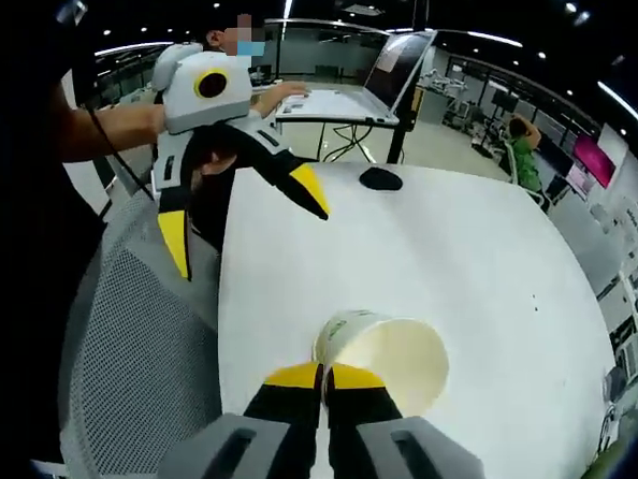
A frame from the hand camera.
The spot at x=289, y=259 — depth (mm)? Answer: 345 mm
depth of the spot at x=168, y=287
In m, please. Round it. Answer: 0.25 m
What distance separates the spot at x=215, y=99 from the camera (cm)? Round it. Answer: 15 cm
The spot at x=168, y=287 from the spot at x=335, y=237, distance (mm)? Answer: 275 mm
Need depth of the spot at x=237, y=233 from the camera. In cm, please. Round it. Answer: 37 cm
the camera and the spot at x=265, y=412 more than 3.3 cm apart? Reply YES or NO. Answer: YES
